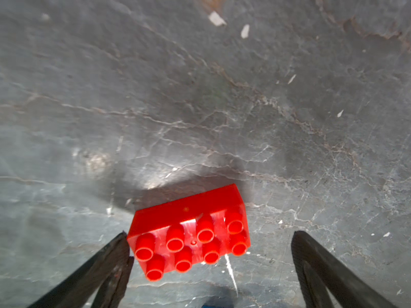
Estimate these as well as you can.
In the photo, the long red brick at (189,232) is found to the left of the gripper.
